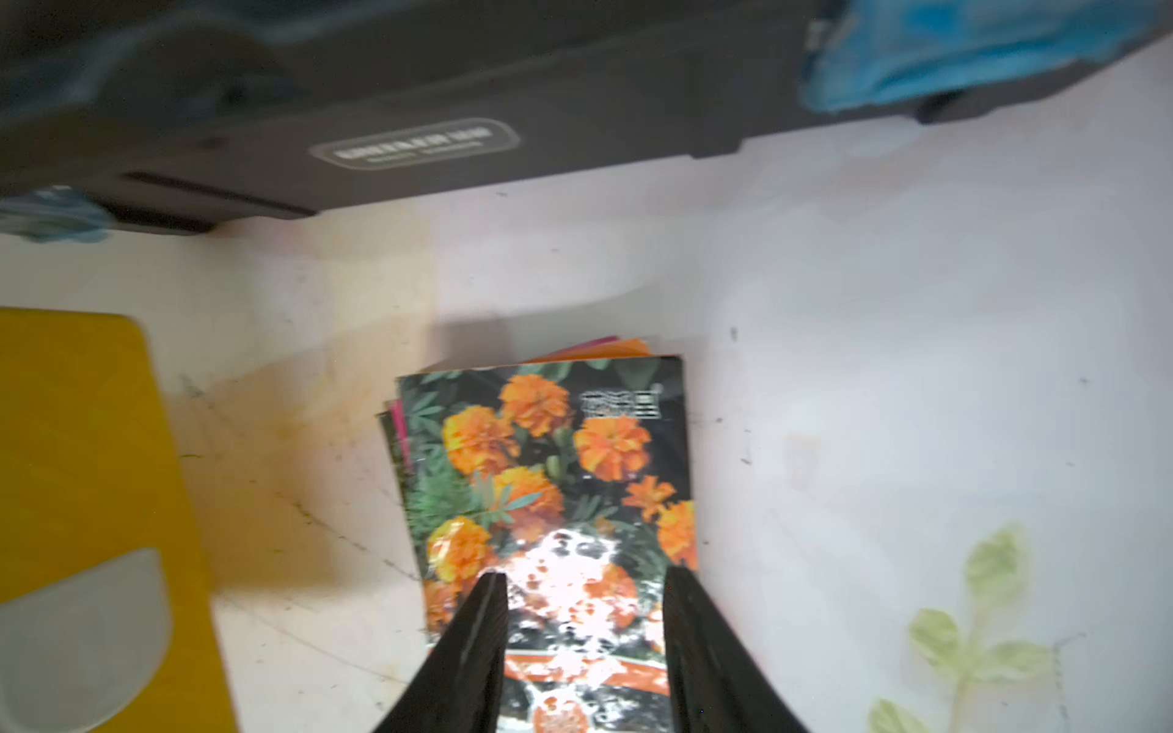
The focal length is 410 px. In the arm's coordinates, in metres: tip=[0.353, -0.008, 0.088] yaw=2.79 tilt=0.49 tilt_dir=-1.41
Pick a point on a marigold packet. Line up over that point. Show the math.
Marigold packet: at (544, 482)
Where the gripper would land: (617, 515)
Gap right in the image: about -0.027 m
Gap up in the image: about 0.008 m
Image right, in the arm's axes = (cos(yaw), sin(yaw)) = (cos(2.79), sin(2.79)) = (-0.939, 0.344)
Image up, in the arm's axes = (-sin(yaw), cos(yaw)) = (-0.344, -0.939)
Move = gap right * image right + gap up * image up = -0.027 * (-0.939, 0.344) + 0.008 * (-0.344, -0.939) = (0.023, -0.017) m
Target = tip + move = (0.353, -0.008) + (0.023, -0.017) = (0.376, -0.025) m
Length of the move = sqrt(0.023^2 + (-0.017)^2) = 0.029 m
Already lined up (within 0.02 m)? 0.029 >= 0.02, so no
